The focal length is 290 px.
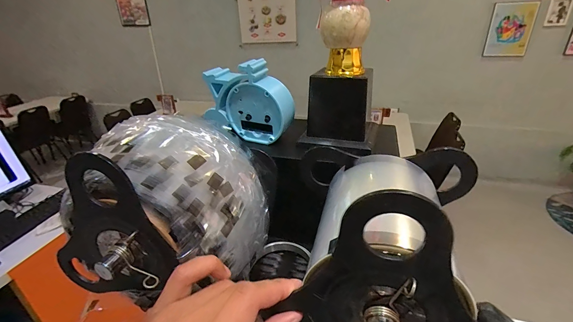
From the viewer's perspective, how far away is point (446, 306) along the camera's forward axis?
0.170 meters

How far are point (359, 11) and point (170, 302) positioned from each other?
0.328 m

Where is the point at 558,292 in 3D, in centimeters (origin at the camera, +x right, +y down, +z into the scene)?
(164.7, 79.8, 172.5)

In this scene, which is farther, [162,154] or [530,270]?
[530,270]

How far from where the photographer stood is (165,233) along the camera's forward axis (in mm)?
224

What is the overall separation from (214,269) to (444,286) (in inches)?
5.93

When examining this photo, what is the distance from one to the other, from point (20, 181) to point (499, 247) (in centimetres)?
291.0

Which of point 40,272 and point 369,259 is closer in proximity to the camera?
point 369,259

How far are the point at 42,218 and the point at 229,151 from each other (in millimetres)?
1289

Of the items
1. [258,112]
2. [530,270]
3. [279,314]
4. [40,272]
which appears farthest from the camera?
[530,270]

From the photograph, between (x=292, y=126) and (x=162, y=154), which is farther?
(x=292, y=126)

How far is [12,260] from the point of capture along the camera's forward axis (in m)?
1.034

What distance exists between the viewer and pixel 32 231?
1091mm

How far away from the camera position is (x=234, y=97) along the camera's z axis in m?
0.382

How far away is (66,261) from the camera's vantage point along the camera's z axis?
0.258 meters

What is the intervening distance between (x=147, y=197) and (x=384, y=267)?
0.172 metres

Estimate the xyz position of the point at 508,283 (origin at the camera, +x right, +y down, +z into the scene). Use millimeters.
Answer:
(1421, 787, 1827)

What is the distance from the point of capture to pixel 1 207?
1.178m

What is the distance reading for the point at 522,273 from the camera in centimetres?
188.8

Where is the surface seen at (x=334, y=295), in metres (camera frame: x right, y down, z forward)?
(0.032, 0.089, 0.189)

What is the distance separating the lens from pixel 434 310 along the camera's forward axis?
17.4cm

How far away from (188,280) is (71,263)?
14.4 centimetres

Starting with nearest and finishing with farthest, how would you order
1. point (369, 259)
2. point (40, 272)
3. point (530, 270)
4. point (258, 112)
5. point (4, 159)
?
point (369, 259)
point (258, 112)
point (40, 272)
point (4, 159)
point (530, 270)
